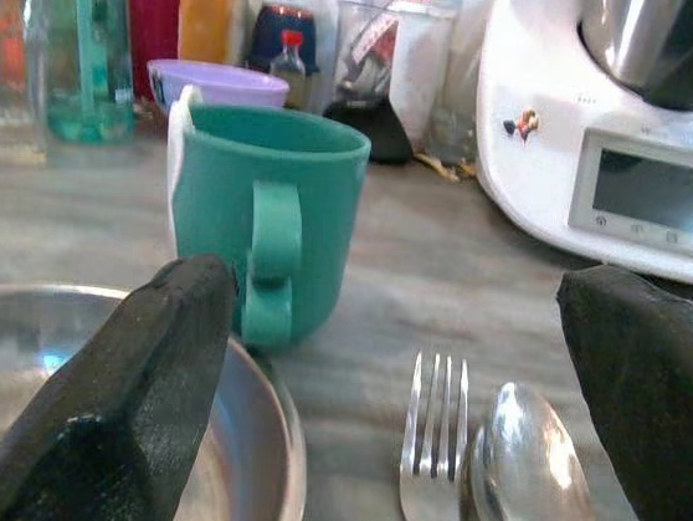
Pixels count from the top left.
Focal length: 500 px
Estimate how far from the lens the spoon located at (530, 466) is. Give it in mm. 171
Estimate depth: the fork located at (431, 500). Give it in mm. 161
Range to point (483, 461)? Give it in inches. 6.8
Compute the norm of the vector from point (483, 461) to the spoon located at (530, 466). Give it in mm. 16
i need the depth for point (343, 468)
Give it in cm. 16.9
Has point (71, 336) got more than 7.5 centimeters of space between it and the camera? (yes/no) Yes.
